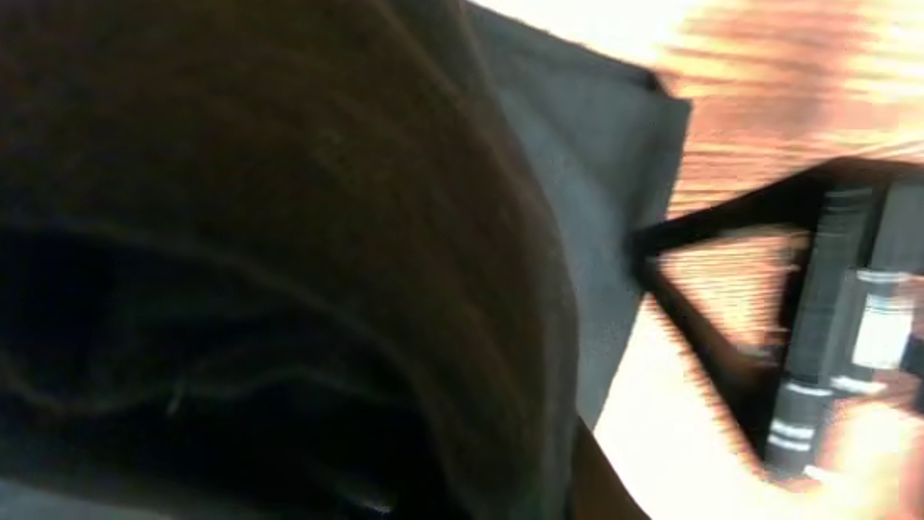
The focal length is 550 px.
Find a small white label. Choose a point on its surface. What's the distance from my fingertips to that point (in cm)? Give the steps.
Where the fingertips would meet: pixel (519, 411), depth ~ 9.5 cm
Small white label: pixel (889, 310), depth ~ 10.4 cm
Forward = object depth - fingertip depth = 10.4 - 9.5 = 0.9 cm
Right of the fingertips ~ 7.1 cm
Down from the fingertips ~ -1.6 cm
Total distance = sqrt(forward**2 + right**2 + down**2) = sqrt(0.9**2 + 7.1**2 + (-1.6)**2) = 7.3 cm
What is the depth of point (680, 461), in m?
0.279
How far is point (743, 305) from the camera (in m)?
0.253
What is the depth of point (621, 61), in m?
0.201
